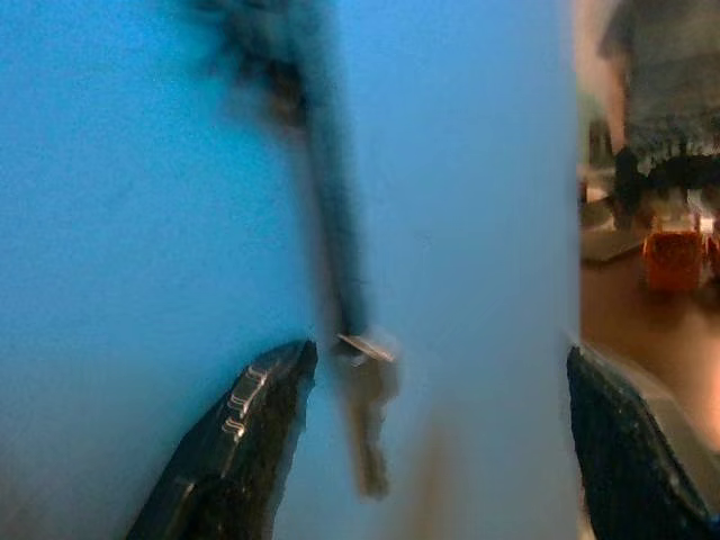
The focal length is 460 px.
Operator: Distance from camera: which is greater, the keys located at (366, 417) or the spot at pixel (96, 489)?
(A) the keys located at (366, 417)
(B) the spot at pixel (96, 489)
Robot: A
